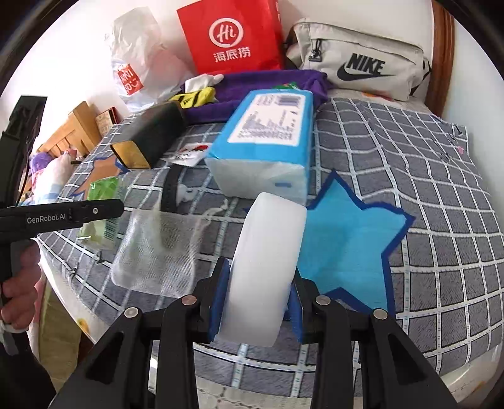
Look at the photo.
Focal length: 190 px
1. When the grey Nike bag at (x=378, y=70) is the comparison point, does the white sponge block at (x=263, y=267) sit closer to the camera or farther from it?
closer
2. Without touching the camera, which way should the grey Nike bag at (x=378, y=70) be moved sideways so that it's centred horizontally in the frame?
left
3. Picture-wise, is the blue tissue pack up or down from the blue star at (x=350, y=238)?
up
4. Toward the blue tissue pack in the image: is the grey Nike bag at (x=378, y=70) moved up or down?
down
